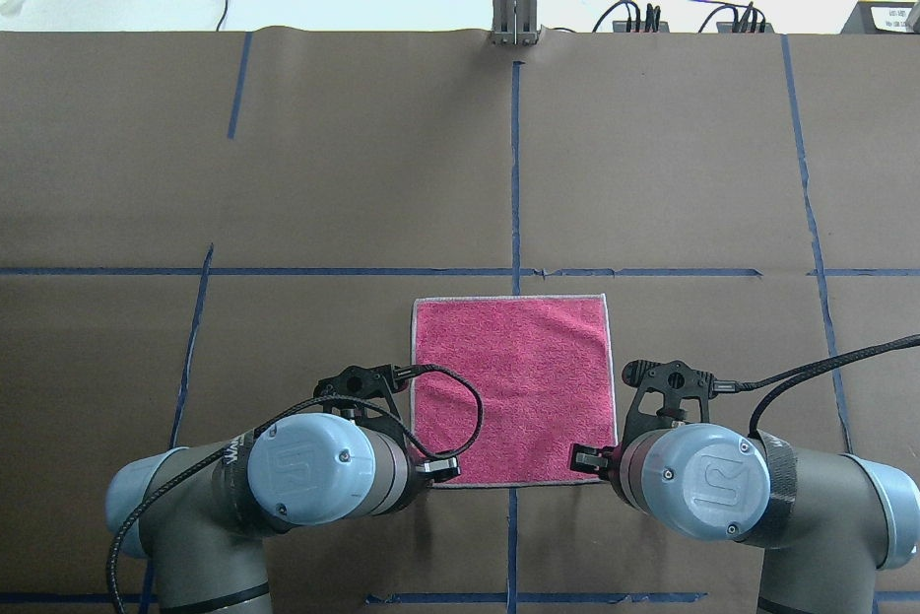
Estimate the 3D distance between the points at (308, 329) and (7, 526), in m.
0.391
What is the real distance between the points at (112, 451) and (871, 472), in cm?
80.1
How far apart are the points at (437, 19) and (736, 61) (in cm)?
51.5
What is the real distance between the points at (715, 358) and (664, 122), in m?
0.360
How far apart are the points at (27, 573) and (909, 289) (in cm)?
110.4
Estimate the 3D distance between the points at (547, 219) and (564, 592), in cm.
47.6
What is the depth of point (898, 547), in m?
0.474
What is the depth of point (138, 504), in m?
0.486
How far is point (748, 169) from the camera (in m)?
0.957
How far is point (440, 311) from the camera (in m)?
0.872
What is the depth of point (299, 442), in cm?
46.9
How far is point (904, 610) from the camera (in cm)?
75.5
